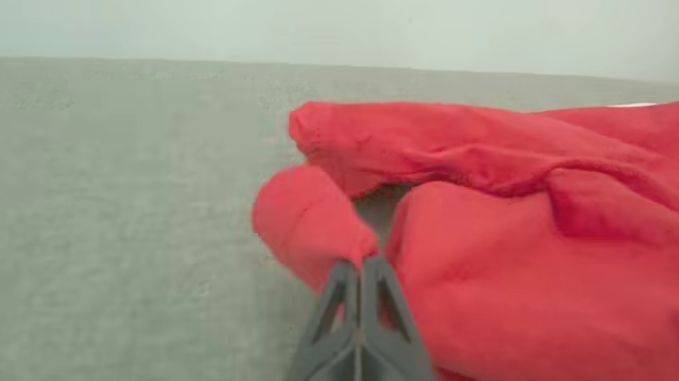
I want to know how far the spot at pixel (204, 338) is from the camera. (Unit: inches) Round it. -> about 6 inches
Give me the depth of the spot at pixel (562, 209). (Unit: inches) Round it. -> about 6 inches
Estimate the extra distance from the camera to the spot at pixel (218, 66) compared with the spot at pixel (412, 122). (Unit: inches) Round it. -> about 6 inches
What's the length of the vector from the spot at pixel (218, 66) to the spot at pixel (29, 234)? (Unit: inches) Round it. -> about 8 inches
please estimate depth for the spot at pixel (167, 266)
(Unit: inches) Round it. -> about 7 inches
